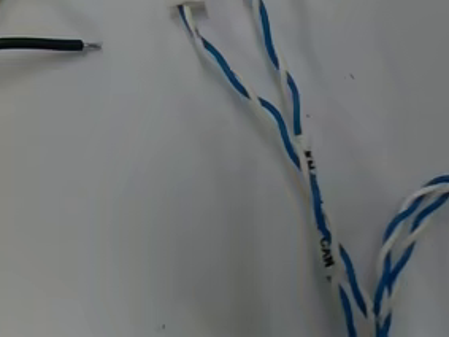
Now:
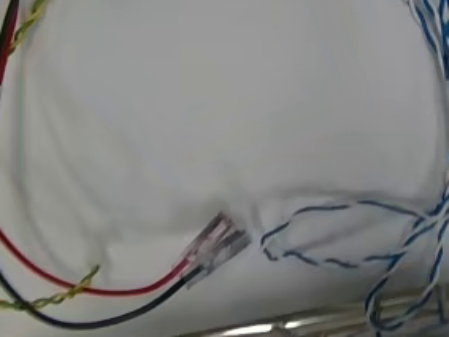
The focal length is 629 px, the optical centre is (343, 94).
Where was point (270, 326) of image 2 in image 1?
out of view
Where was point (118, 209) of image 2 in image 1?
out of view
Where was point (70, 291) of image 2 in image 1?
out of view
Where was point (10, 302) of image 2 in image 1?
out of view
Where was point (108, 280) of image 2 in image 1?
out of view
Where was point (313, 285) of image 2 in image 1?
out of view
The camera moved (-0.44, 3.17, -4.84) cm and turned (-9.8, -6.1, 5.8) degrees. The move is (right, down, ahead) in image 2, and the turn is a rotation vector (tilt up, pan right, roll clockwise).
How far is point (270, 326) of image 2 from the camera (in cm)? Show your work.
Same point in image 1: out of view, so can't triangulate
Estimated depth: about 19.9 cm
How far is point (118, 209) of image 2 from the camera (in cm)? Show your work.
Same point in image 1: out of view, so can't triangulate
Estimated depth: about 19.5 cm
